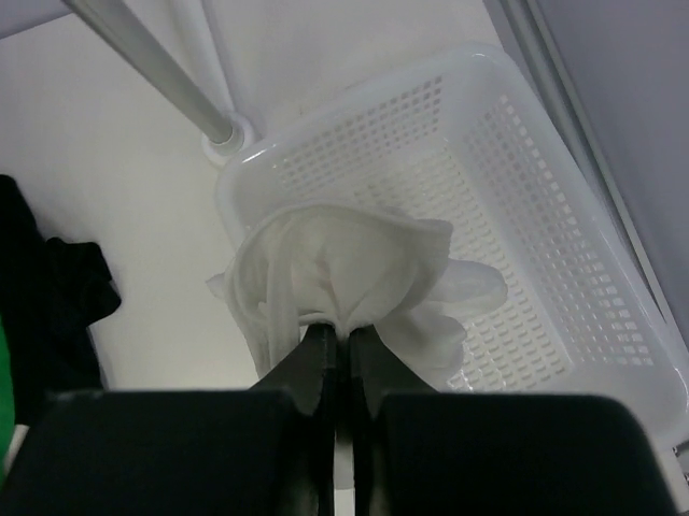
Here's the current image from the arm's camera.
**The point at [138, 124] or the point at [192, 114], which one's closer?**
the point at [192, 114]

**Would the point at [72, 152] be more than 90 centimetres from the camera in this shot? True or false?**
false

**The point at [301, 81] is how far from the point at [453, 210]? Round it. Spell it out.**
twenty-one centimetres

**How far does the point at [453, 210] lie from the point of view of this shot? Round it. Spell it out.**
forty-three centimetres

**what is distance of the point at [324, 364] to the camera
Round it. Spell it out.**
nine centimetres

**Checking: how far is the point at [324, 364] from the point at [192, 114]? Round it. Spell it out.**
thirty-one centimetres

